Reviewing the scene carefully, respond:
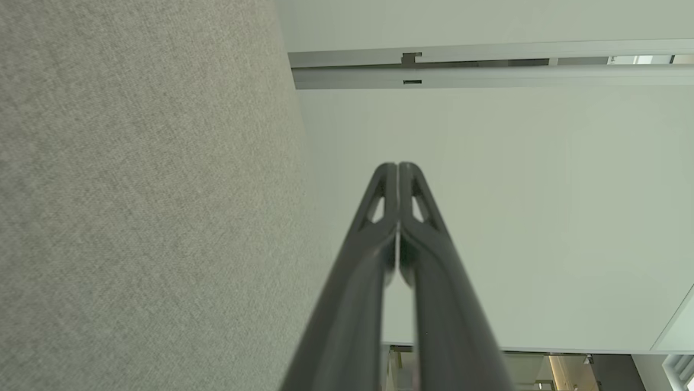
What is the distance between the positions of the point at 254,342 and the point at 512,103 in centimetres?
58.1

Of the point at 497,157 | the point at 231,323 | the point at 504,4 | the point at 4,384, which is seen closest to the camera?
the point at 4,384

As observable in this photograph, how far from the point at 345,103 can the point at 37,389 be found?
63.9 cm

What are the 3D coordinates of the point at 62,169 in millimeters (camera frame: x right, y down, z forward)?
(-111, -11, 153)

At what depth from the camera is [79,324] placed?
0.547 feet

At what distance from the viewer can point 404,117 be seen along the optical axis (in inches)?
28.39

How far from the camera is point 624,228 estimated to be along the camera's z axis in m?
0.76

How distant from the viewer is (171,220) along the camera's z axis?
21.3cm

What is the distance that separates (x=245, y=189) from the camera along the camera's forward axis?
287 mm

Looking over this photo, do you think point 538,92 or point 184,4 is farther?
point 538,92

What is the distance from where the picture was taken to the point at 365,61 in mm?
664

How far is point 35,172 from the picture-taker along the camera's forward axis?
144 mm

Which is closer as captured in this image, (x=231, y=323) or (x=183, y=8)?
(x=183, y=8)

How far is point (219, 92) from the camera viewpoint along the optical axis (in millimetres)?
248

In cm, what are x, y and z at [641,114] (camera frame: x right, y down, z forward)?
(53.3, -14.4, 60.2)

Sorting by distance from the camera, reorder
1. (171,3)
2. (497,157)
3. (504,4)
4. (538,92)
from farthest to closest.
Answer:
1. (497,157)
2. (538,92)
3. (504,4)
4. (171,3)

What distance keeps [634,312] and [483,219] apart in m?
0.52

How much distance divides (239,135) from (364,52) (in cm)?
44.6

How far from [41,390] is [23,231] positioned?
6.2cm

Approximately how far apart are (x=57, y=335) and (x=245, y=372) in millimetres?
159

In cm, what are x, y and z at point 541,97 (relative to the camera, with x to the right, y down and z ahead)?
(35.5, -17.7, 62.7)

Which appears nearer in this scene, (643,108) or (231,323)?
(231,323)

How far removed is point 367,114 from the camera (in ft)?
2.41
